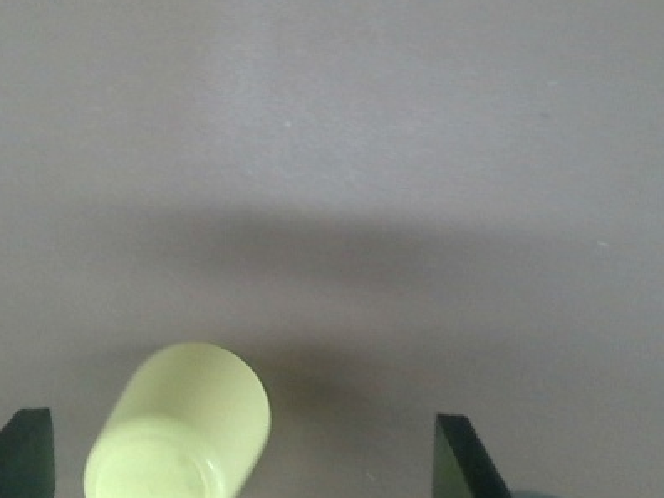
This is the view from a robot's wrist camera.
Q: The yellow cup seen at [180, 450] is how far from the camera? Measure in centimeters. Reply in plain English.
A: Maybe 24.7 cm.
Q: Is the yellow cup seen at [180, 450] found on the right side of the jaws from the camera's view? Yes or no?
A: no
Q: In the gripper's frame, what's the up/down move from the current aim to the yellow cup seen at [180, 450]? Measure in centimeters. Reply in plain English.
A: Shift 4.8 cm down to line up.
